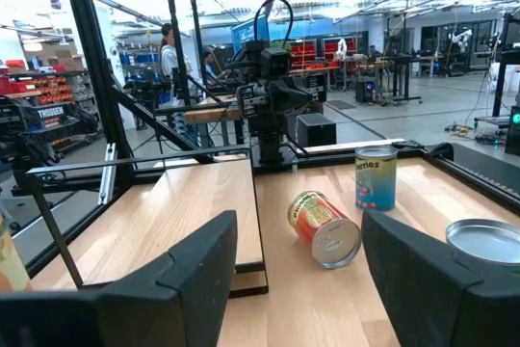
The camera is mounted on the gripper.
Q1. As the camera sees it, on which side, right or left, is the silver lid at (493,240) free to be touched without a sideways swipe also catching the corn can at (376,157)?
A1. right

Q2. Which side of the corn can at (376,157) needs a block so the silver lid at (493,240) can't slide sideways into it, right or left, from the camera's view?
A2. right

Q3. After turning the picture upside down, would the corn can at (376,157) end up nearer the top edge than the silver lid at (493,240)?
A3. no

Q4. If the two objects were slid sideways until they lined up along the camera's line of sight, which would block the other from view, the corn can at (376,157) or the silver lid at (493,240)?
A4. the silver lid

Q5. When rendering a z-buffer whose values increase with distance from the camera, which has the larger value, the corn can at (376,157) or the silver lid at (493,240)?
A5. the corn can

